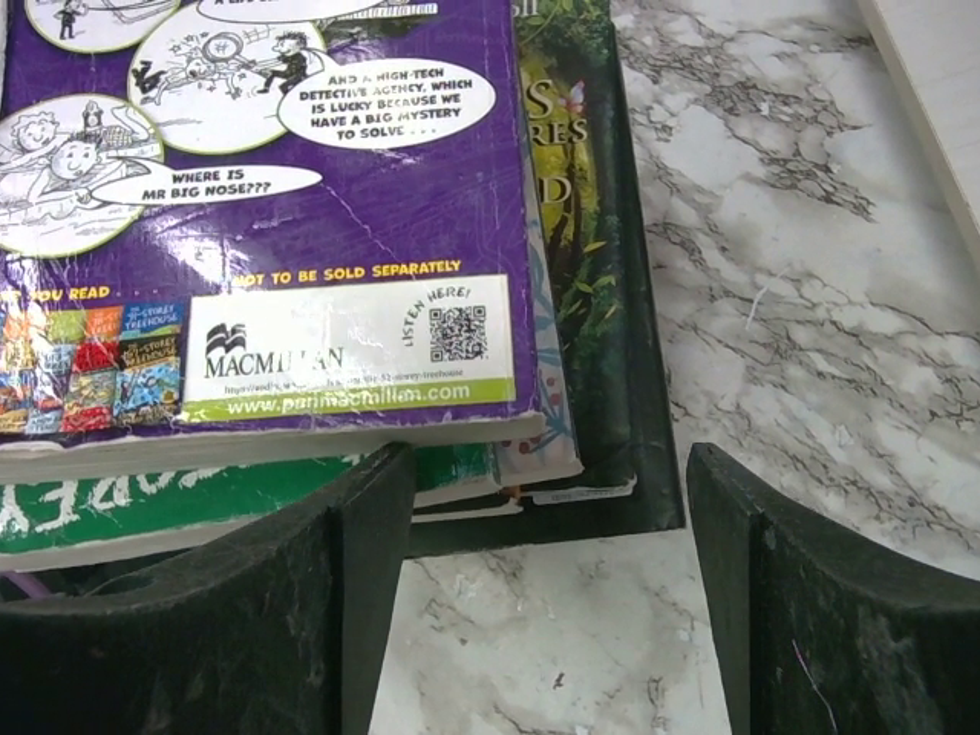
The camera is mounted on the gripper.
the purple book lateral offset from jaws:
left 0.070 m
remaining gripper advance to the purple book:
0.040 m
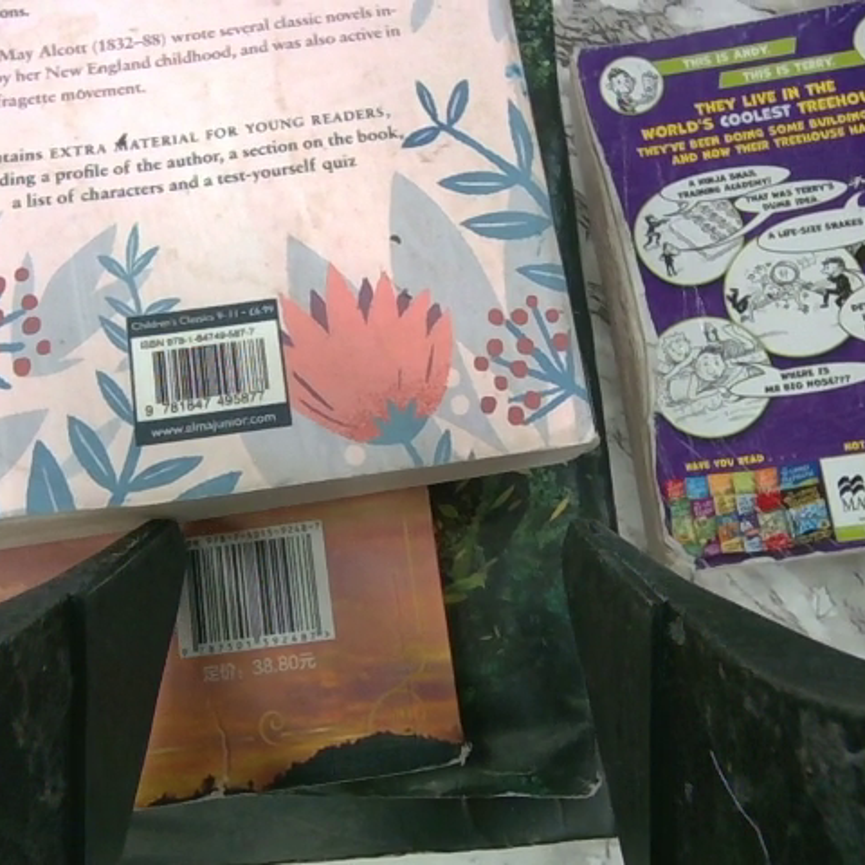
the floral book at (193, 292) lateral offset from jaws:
left 0.029 m
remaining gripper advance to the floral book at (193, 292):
0.024 m
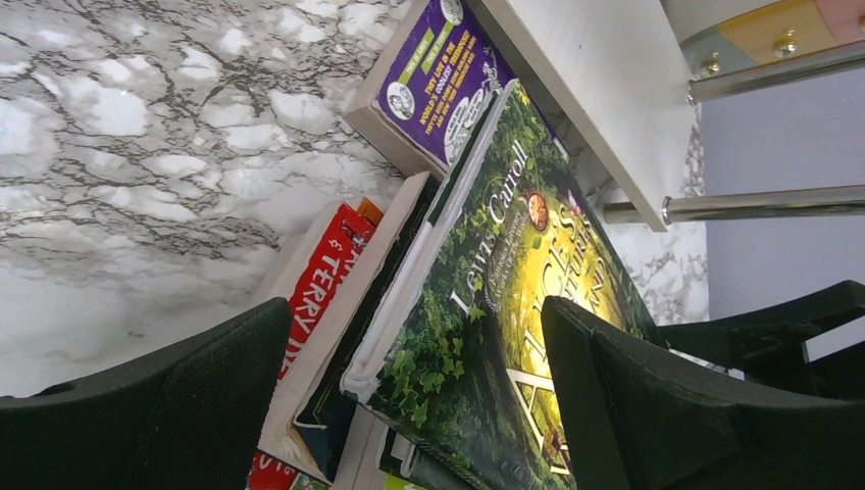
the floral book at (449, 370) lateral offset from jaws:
right 0.011 m
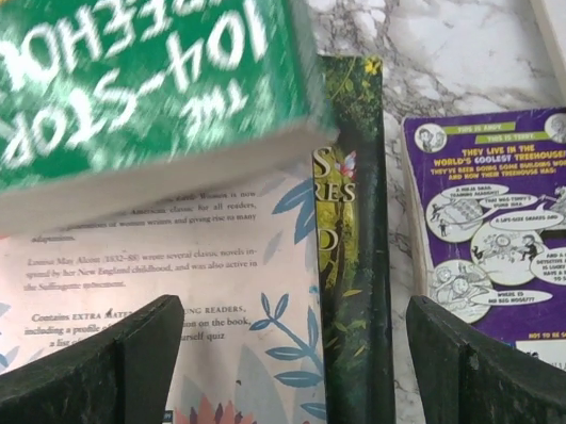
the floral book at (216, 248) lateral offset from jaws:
left 0.028 m
